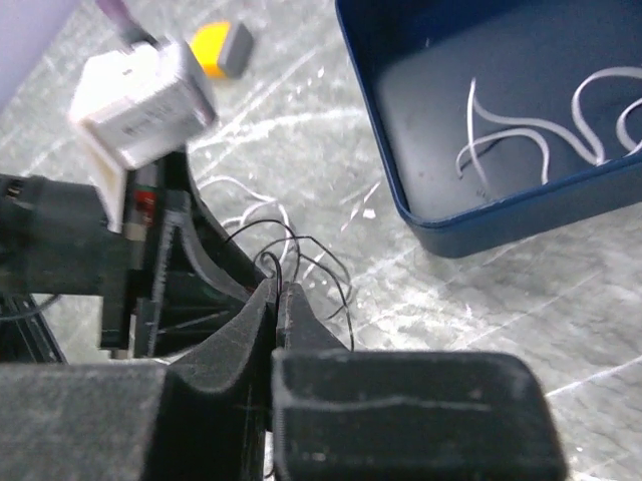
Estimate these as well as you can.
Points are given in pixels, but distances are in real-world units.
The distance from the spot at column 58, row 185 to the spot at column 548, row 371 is 0.249 meters.
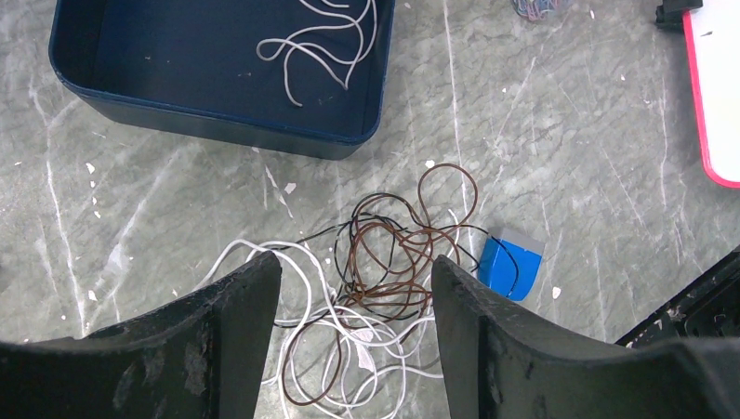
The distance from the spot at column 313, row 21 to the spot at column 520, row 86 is 0.184 meters.
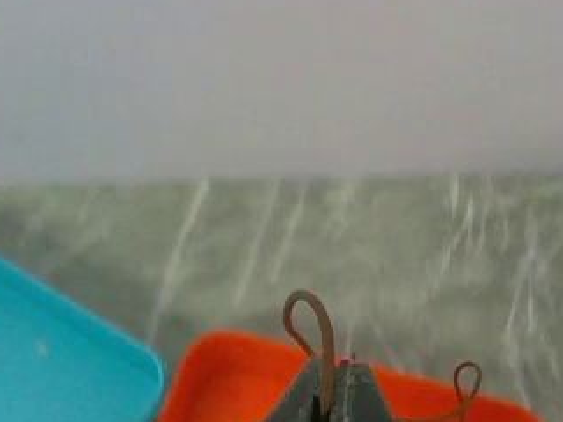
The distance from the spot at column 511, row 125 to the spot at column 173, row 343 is 0.240 meters.
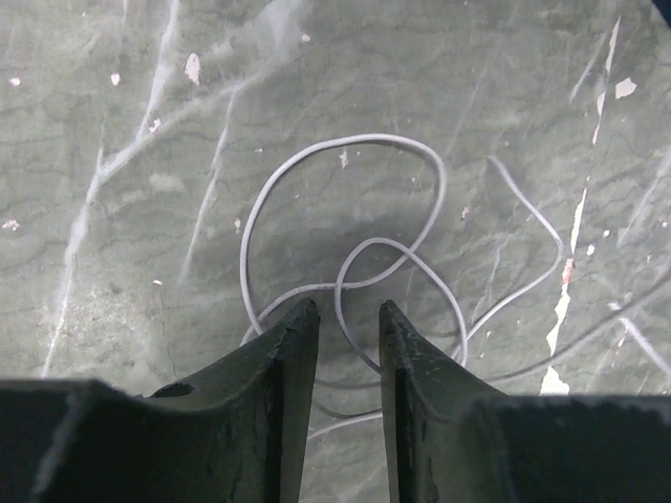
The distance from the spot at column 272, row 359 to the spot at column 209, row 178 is 0.065 meters.
